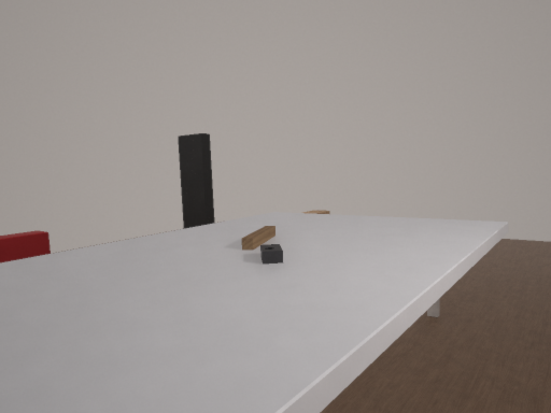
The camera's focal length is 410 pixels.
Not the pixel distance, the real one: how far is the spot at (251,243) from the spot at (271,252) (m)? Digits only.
0.13
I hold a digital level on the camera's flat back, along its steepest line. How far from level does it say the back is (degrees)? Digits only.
84
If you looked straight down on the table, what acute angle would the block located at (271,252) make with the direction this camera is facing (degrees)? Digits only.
5
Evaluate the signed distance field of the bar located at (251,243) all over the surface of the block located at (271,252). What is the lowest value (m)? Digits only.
0.07
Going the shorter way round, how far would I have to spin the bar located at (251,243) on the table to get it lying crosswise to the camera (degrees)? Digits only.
75
